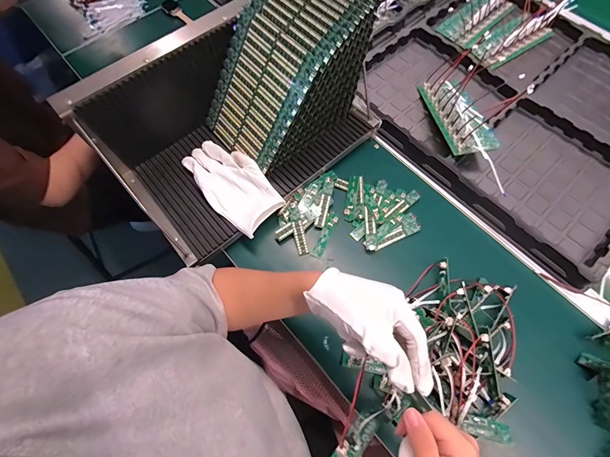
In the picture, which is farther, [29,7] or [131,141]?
[29,7]

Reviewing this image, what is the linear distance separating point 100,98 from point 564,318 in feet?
2.423

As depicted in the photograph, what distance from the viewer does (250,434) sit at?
29.1 centimetres

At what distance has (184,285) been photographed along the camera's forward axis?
32.4cm

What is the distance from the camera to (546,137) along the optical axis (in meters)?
0.580

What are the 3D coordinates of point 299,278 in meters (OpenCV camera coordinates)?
(-0.007, 0.055, 0.336)

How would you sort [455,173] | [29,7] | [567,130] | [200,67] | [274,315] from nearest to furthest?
[274,315]
[200,67]
[455,173]
[567,130]
[29,7]

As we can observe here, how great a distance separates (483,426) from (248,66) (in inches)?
23.25

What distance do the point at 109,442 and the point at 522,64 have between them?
0.890m

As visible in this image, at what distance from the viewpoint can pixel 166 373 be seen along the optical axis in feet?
0.784

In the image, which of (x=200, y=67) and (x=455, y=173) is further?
(x=455, y=173)

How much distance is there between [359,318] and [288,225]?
243 millimetres

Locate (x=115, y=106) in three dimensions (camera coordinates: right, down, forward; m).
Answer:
(-0.266, -0.171, 0.423)

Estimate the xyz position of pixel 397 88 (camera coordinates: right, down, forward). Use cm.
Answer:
(19.0, -28.8, 62.4)

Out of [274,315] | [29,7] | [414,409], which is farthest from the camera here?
[29,7]

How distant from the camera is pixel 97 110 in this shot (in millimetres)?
409

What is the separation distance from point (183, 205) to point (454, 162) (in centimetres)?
46.6

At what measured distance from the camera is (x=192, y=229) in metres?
0.466

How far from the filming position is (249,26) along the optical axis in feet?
1.439

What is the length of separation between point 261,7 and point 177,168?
0.277m

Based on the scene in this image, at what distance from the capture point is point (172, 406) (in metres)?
0.237

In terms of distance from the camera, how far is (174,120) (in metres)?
0.505

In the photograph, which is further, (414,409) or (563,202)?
(563,202)
